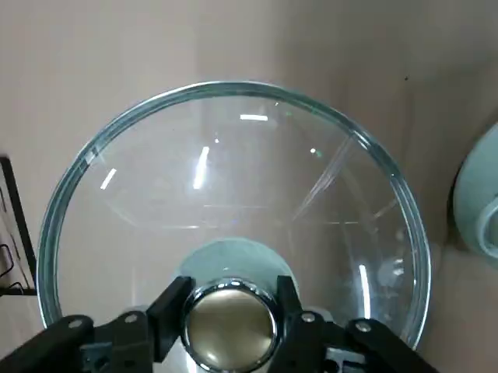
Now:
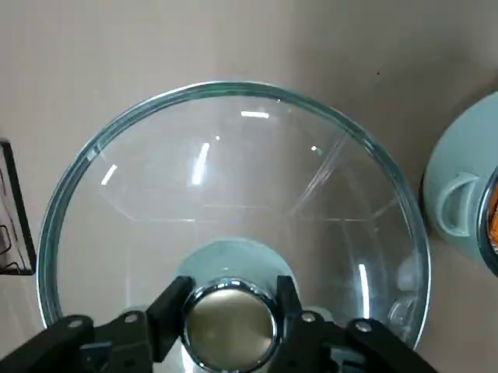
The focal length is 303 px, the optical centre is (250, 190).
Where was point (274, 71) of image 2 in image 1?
[293, 79]
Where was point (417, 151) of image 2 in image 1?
[446, 162]
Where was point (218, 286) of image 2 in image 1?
moved
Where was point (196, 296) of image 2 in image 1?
moved
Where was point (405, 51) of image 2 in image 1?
[436, 55]
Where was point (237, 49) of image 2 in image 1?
[253, 55]
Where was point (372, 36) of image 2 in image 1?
[400, 39]
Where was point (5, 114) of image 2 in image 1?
[4, 128]
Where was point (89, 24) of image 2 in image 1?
[92, 30]
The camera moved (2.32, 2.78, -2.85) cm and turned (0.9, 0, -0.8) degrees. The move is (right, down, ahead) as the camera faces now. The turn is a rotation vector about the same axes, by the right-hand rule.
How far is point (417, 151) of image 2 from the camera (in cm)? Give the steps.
Same point in image 1: (446, 162)
Lens distortion: small
With the camera's turn undone = (446, 162) rotated by (-0.9, 0, 0.8) degrees = (446, 170)
Disparity in x = 446 - 417 = 29 px
Pixels from centre = 446 - 250 = 196 px
Depth = (focal length * move right - pixels from centre * move ahead) / disparity = (303 * 2.32 - 196 * (-2.85)) / 29 = (702.96 - (-558.6)) / 29 = 1261.56 / 29 = 43.5 cm
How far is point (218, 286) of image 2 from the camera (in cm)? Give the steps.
Same point in image 1: it moved, so can't triangulate
Depth by eye: about 12.6 cm
